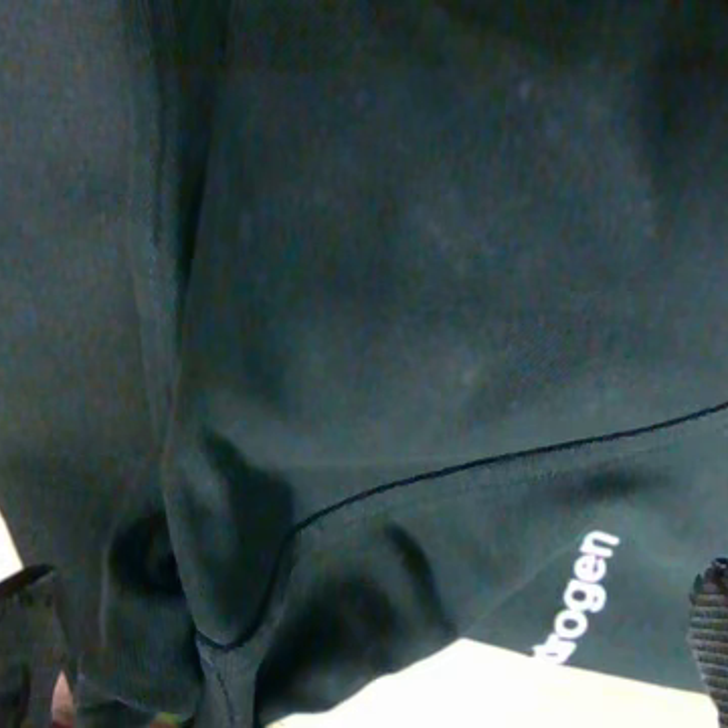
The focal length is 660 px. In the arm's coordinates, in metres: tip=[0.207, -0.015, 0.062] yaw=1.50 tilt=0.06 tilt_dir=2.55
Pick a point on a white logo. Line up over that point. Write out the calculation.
White logo: pixel (585, 593)
Spot straight below the gripper: (370, 401)
Gap right in the image ≈ 0.059 m
Gap up in the image ≈ -0.061 m
Image right, in the arm's axes = (cos(yaw), sin(yaw)) = (cos(1.50), sin(1.50)) = (0.071, 0.997)
Image up, in the arm's axes = (-sin(yaw), cos(yaw)) = (-0.997, 0.071)
Move = gap right · image right + gap up · image up = 0.059 · (0.071, 0.997) + (-0.061) · (-0.997, 0.071) = (0.065, 0.054) m
New position = tip + move = (0.207, -0.015) + (0.065, 0.054) = (0.272, 0.039) m
Length of the move = √(0.065² + 0.054²) = 0.085 m
Lined up before the move (within 0.02 m)? 0.085 ≥ 0.02, so no
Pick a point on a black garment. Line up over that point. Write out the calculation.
Black garment: pixel (413, 286)
Spot straight below the gripper: (370, 401)
Gap right in the image ≈ 0.009 m
Gap up in the image ≈ 0.026 m
Image right, in the arm's axes = (cos(yaw), sin(yaw)) = (cos(1.50), sin(1.50)) = (0.071, 0.997)
Image up, in the arm's axes = (-sin(yaw), cos(yaw)) = (-0.997, 0.071)
Move = gap right · image right + gap up · image up = 0.009 · (0.071, 0.997) + 0.026 · (-0.997, 0.071) = (-0.025, 0.011) m
New position = tip + move = (0.207, -0.015) + (-0.025, 0.011) = (0.182, -0.004) m
Length of the move = √((-0.025)² + 0.011²) = 0.027 m
Lined up before the move (within 0.02 m)? 0.027 ≥ 0.02, so no
